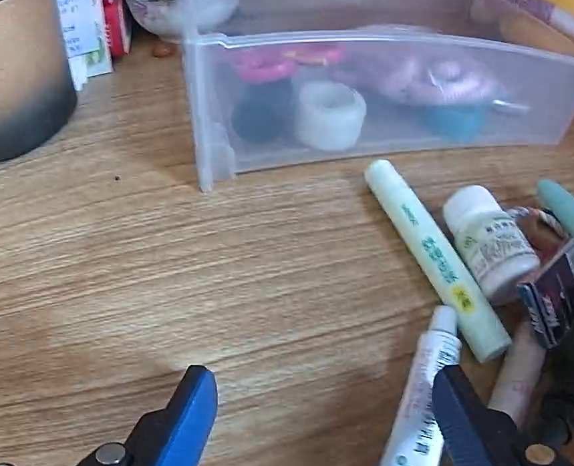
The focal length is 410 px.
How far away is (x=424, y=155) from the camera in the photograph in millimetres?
228

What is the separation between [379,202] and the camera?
0.629 feet

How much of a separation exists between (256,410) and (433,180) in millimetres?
151

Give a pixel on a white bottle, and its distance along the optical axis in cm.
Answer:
[492,252], 14.7 cm

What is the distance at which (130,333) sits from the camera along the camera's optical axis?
0.481 feet

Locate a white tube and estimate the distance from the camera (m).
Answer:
(412, 438), 0.111 m

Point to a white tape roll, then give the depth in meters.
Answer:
(332,115), 0.190 meters

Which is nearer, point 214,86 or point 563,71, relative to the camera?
point 214,86

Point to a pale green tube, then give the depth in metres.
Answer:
(436,258), 0.158 metres

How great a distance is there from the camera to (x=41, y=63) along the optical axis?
194 mm

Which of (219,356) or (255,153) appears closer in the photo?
(219,356)

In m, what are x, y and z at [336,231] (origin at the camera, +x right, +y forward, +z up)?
(0.022, 0.184, 0.001)

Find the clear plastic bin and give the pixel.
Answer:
(392,105)

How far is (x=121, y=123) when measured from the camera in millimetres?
241

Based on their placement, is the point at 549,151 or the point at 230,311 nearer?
the point at 230,311

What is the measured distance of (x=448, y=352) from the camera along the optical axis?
129mm

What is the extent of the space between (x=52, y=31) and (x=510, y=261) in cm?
26.7

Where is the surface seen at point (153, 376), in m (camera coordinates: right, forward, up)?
(-0.049, 0.136, -0.050)

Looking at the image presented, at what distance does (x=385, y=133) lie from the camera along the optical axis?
0.21 m

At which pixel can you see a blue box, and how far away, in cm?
(559, 292), 12.9 cm

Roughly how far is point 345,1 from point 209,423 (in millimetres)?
309

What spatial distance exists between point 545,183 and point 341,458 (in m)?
0.17

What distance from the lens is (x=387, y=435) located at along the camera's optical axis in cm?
12.3
